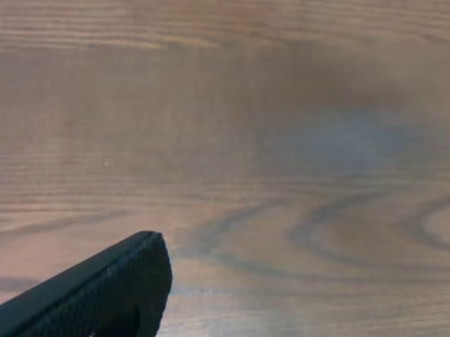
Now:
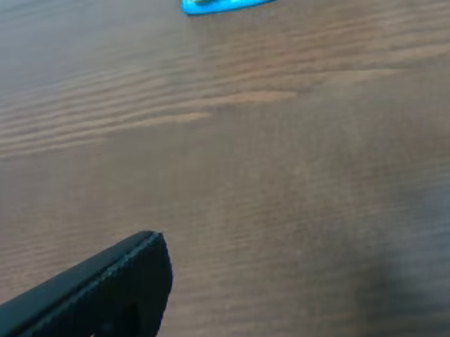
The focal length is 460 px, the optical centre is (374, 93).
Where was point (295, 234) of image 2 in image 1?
[214, 131]
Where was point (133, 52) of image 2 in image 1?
out of view
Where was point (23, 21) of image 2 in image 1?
out of view
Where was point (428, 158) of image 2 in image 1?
[291, 103]
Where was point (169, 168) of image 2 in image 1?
[136, 79]
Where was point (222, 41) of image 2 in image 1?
out of view
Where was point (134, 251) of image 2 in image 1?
on the gripper
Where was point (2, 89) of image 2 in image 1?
out of view
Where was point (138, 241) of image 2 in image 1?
on the gripper
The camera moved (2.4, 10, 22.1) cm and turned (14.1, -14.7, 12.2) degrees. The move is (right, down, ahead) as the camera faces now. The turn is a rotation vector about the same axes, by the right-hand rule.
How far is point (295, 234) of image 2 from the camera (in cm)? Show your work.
Match in image 1: (214, 131)
Lens distortion: small
With the camera's turn undone = (214, 131) rotated by (-14.1, 14.7, -12.2) degrees = (356, 266)
Shift in x = 356 - 295 = 61 px
Pixels from centre = 356 - 374 = -18 px
Depth = (focal length * move right - pixels from centre * move ahead) / shift = (460 * 2.4 - (-18) * 22.1) / 61 = (1104 - (-397.8)) / 61 = 1501.8 / 61 = 24.6 cm
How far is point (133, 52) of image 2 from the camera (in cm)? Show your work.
Match in image 1: out of view, so can't triangulate
Depth by eye: about 38.7 cm
